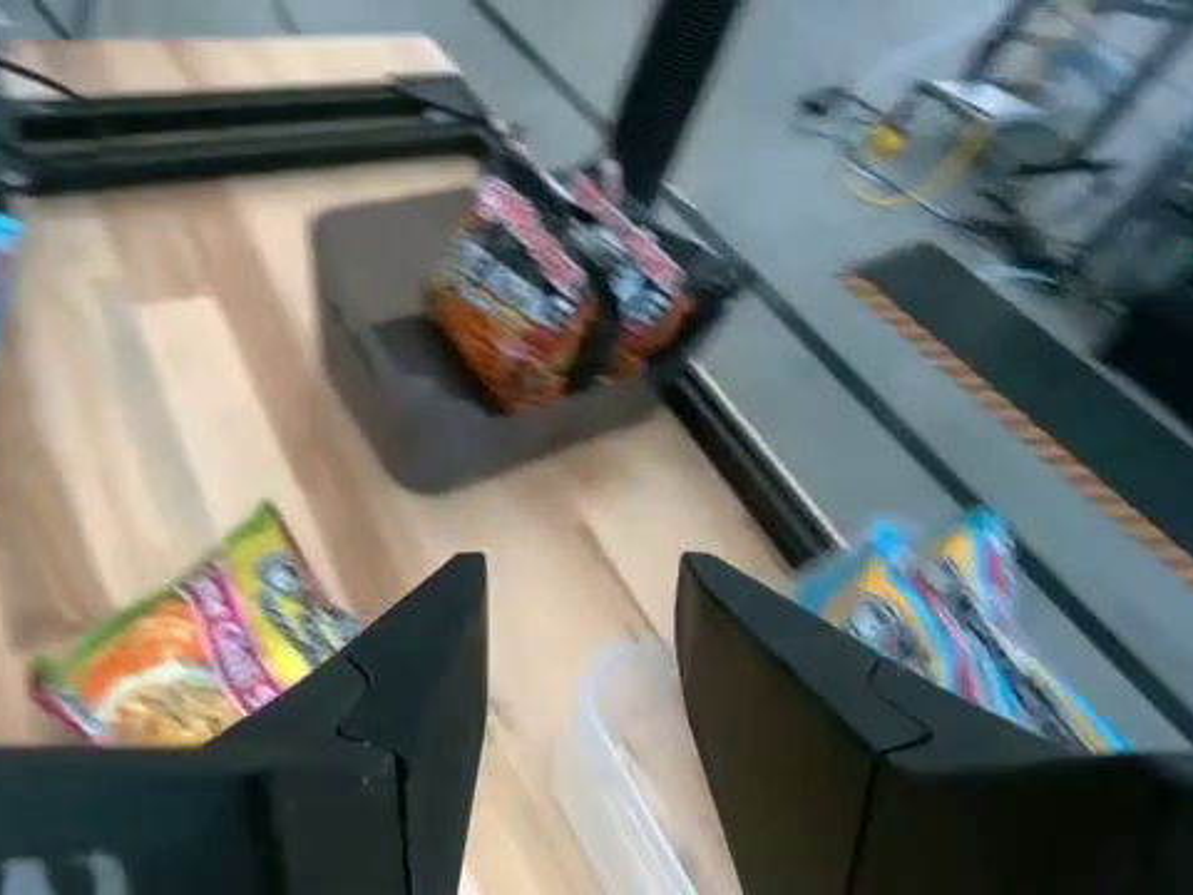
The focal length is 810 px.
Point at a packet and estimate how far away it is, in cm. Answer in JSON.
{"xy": [219, 642], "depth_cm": 29.6}
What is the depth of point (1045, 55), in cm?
268.8
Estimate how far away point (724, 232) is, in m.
2.16
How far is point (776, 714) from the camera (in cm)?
7.4
